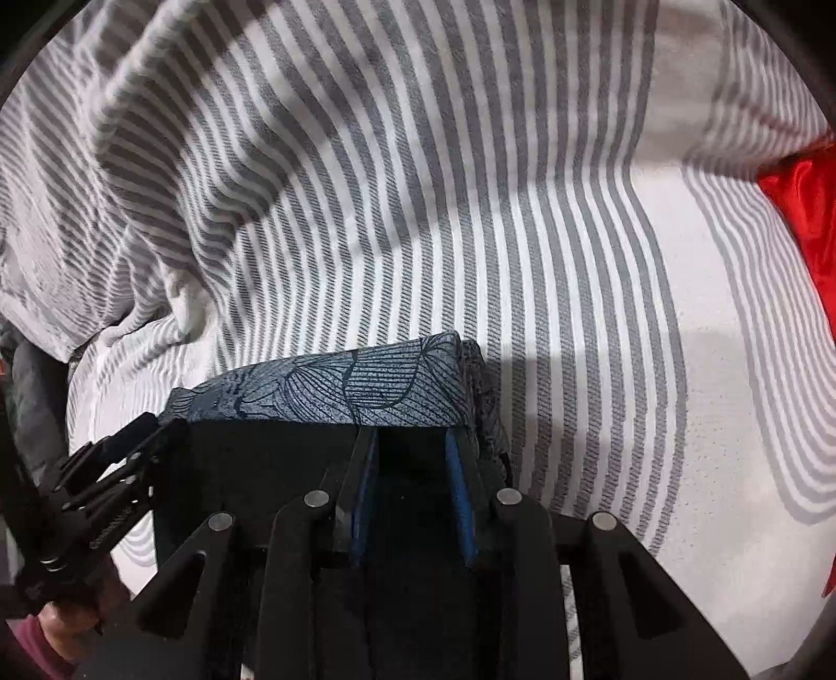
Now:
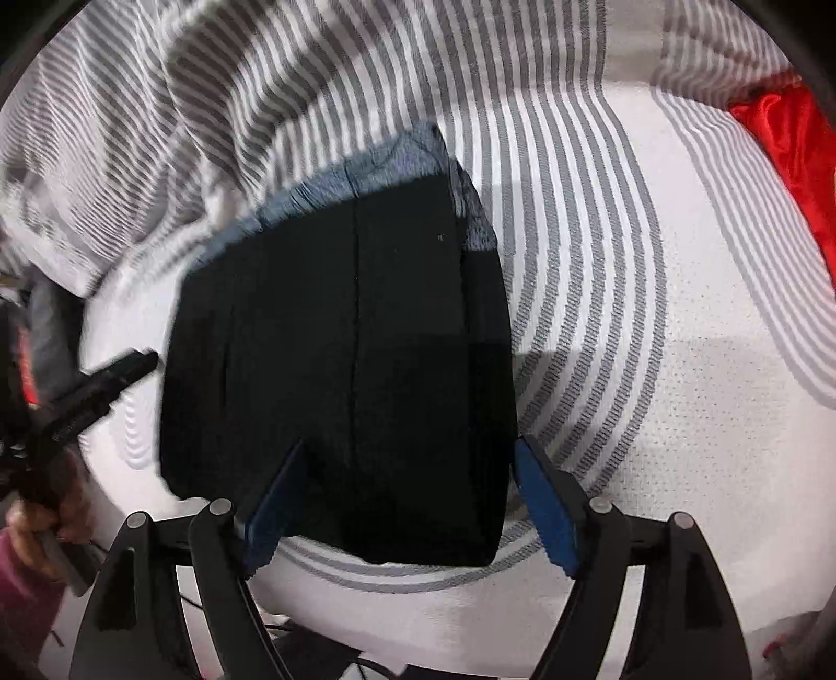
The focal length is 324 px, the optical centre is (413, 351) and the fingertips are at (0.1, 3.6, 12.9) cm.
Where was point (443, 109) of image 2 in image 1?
[438, 216]
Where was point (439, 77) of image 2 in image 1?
[434, 172]
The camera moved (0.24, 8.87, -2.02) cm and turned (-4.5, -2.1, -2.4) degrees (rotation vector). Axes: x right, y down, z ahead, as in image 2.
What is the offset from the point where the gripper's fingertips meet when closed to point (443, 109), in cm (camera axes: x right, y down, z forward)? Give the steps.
Match in image 1: (438, 216)
Lens distortion: too large to triangulate
Depth ≈ 19.3 cm
Right of the camera ≈ 2.3 cm
Down from the camera ≈ -18.3 cm
From the fingertips = (right, down, depth) − fingertips = (2.3, -18.3, 19.3) − (0.1, 3.6, 12.9) = (2.2, -21.9, 6.4) cm
If I closed now, would that point be between the fingertips? no
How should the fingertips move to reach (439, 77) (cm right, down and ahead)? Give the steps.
Match in image 1: (434, 172)
Lens distortion: too large to triangulate
Depth ≈ 16.8 cm
Right of the camera ≈ 1.9 cm
Down from the camera ≈ -19.6 cm
From the fingertips = (right, down, depth) − fingertips = (1.9, -19.6, 16.8) − (0.1, 3.6, 12.9) = (1.8, -23.2, 3.9) cm
If I closed now, would that point be between the fingertips? no
